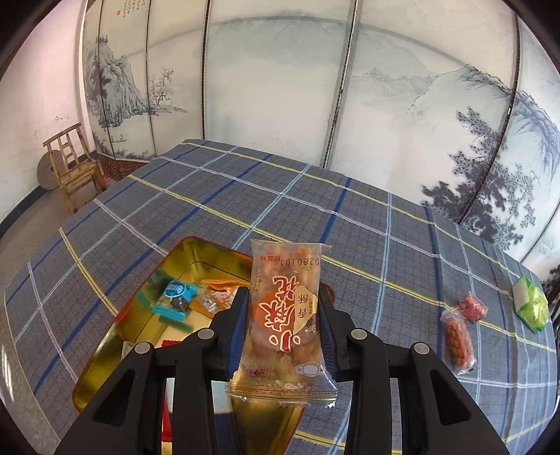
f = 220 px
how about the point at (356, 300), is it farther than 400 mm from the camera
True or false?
false
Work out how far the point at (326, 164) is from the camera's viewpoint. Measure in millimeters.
Roughly 651 mm.
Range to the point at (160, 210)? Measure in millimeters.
Close to 335 mm.
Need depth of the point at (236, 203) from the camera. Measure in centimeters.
I'd say 36.9 cm.
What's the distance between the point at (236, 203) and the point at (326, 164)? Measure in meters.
That's roughly 0.398 m.
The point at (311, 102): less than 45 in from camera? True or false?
true
